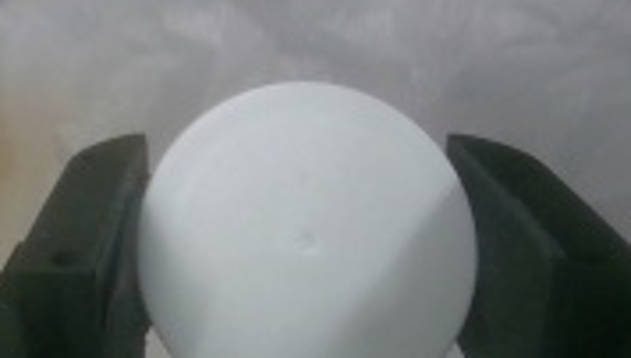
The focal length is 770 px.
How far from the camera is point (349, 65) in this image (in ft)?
1.001

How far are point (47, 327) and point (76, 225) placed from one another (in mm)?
12

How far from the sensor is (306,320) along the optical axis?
76mm

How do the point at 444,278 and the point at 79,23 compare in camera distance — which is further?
the point at 79,23

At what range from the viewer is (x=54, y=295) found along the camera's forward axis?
0.218 feet

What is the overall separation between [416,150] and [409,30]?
25.0 centimetres

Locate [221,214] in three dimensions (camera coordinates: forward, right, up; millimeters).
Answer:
(78, -10, -4)

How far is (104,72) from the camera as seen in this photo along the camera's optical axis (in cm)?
27.7

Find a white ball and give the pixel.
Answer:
[306,246]

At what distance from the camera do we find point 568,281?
7.0cm

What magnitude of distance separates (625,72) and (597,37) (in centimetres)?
2.1

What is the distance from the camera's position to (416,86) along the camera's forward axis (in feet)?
1.005

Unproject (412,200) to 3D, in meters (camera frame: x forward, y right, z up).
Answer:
(0.081, 0.010, -0.002)

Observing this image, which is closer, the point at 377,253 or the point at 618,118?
the point at 377,253

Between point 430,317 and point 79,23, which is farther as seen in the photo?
point 79,23

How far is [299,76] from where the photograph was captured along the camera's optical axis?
295 millimetres

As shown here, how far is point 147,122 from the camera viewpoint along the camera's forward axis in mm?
272
